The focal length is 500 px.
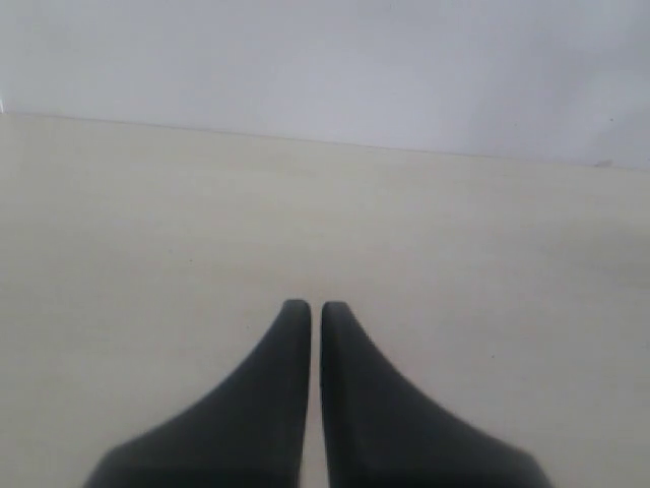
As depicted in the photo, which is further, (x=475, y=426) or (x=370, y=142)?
(x=370, y=142)

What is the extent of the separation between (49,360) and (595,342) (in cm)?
40.1

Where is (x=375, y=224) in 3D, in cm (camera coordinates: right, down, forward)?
(5.5, 0.3, 52.1)

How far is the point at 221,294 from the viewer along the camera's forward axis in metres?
0.409

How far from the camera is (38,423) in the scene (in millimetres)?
299

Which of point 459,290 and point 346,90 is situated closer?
point 459,290

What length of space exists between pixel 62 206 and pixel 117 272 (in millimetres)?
133

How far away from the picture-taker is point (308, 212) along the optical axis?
1.743 feet

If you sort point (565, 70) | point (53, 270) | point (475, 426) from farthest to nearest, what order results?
point (565, 70), point (53, 270), point (475, 426)

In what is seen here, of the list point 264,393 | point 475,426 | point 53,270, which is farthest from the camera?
point 53,270

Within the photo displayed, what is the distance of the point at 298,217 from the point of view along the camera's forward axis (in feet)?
1.711

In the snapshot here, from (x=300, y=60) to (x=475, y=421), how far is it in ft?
1.515

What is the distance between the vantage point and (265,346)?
8.9 cm

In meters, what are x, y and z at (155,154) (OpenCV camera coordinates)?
(-0.208, -0.084, 0.626)

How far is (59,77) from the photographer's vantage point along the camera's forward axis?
653 mm

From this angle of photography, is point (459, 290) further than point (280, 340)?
Yes

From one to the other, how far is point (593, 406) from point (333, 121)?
0.451m

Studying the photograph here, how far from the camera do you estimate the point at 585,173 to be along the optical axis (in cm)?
67.2

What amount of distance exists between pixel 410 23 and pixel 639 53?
0.274 metres

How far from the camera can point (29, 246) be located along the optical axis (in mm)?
445

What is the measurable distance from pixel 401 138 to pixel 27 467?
0.544 m

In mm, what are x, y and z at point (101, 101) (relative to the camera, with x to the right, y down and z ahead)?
(-295, -160, 669)

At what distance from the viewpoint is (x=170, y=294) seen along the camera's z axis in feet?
1.331
